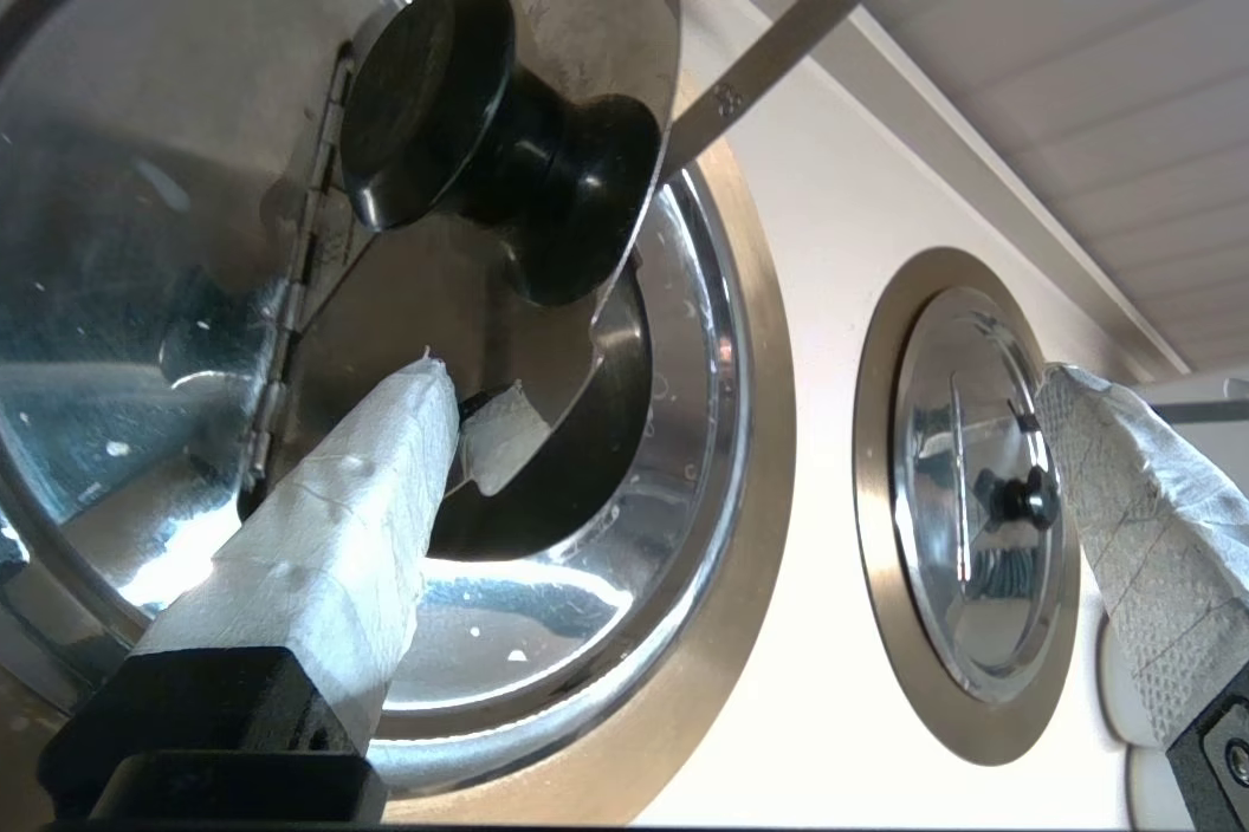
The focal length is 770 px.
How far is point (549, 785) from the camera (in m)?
0.21
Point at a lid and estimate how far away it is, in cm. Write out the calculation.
Pixel: (969, 547)
Opposite edges: (911, 261), (1011, 759)
Apparent size = sqrt((1011 - 911)**2 + (759 - 261)**2) = 508 px
Physical size ~ 28.8 cm
Depth = focal length * physical size / apparent size = 770 * 28.8 / 508 = 43.7 cm
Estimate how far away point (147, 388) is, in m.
0.16
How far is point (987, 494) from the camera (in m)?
0.44
